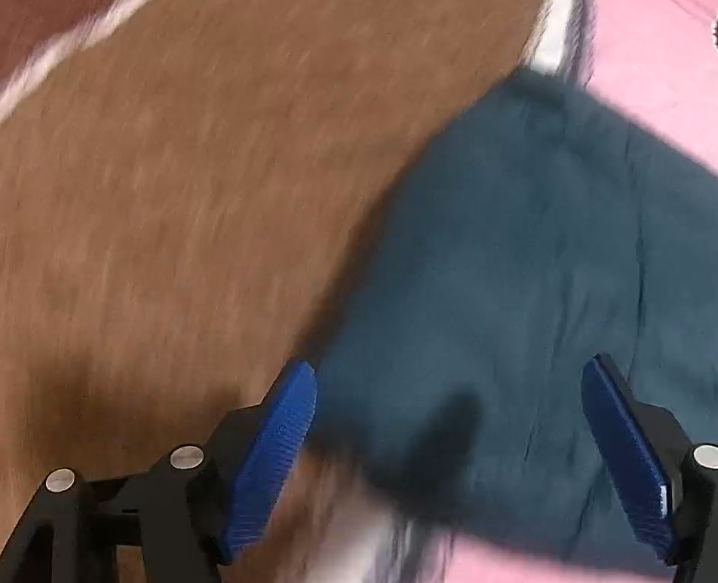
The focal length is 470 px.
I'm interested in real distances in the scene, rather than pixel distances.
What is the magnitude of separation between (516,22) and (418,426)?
0.411 meters

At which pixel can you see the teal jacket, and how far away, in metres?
[602,298], 0.202 metres

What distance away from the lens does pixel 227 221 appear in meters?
0.229

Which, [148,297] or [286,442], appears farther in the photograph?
[148,297]

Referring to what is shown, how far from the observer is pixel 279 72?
0.912 ft

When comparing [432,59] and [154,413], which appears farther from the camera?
[432,59]

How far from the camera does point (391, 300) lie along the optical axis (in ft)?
0.634

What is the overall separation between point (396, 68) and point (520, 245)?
18.0 centimetres

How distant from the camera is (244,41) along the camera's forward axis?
11.11 inches

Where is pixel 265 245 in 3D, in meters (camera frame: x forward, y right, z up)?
(0.230, -0.047, 0.022)

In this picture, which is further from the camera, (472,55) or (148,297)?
(472,55)

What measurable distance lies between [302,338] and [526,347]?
0.330ft

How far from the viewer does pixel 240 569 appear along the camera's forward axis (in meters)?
0.169

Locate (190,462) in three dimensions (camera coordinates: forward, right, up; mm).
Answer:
(79, -32, -31)

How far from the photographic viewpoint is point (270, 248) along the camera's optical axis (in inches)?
9.05

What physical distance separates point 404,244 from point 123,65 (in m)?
0.219

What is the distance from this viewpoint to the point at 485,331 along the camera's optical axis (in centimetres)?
19.0

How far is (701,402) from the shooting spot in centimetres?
18.6
